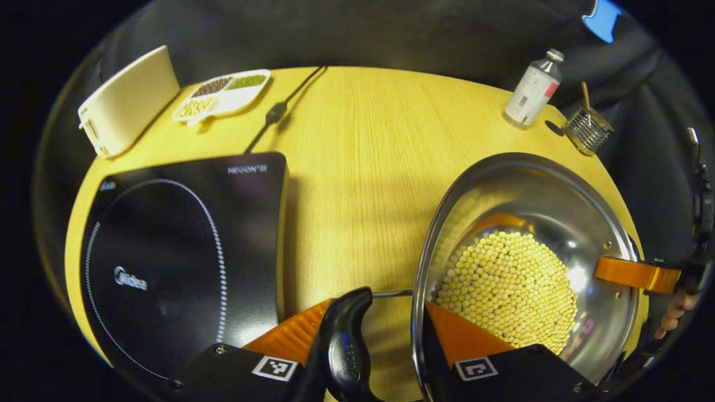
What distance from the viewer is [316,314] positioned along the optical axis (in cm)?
11.4

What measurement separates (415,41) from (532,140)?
0.935 feet

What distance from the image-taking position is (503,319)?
13.7cm

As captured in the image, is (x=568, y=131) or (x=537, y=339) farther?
(x=568, y=131)

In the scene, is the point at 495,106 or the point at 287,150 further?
the point at 495,106

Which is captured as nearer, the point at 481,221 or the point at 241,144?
the point at 481,221

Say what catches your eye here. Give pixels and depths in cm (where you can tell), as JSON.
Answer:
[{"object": "pot", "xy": [534, 227], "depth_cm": 18.4}, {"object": "black handle", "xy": [347, 351], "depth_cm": 8.3}, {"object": "worktop", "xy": [364, 159], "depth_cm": 22.3}, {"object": "induction cooktop", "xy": [182, 254]}]

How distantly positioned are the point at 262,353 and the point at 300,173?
17.1 centimetres

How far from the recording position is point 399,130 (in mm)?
254

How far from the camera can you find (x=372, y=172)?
21.5cm

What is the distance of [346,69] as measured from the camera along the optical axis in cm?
34.3

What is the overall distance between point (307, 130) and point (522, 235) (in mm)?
259

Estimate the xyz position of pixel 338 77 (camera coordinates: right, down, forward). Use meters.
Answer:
(-0.034, -0.222, 0.320)

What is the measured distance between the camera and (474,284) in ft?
0.52

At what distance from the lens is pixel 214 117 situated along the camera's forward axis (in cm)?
25.2

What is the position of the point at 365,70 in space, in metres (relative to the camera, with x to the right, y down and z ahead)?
(0.008, -0.258, 0.345)

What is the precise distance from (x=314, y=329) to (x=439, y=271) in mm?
105

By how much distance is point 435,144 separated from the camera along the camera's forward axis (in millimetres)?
249
